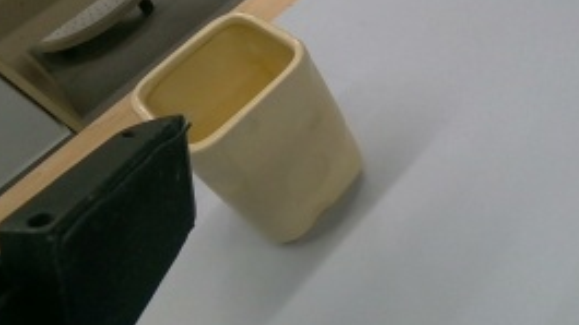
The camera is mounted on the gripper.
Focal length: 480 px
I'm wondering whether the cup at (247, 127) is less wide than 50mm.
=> no
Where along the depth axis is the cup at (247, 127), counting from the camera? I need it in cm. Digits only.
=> 22.0
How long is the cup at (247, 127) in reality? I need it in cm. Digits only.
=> 12.7
